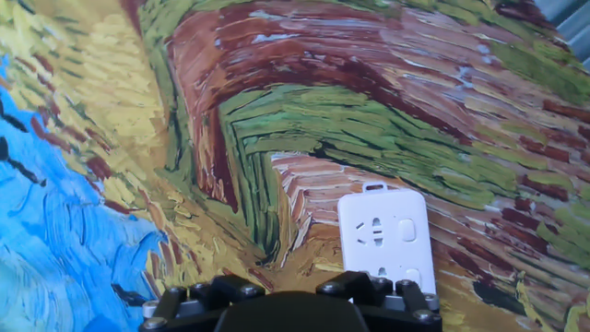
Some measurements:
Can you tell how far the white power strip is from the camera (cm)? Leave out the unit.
35.2
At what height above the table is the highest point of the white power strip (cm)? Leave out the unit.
2.8
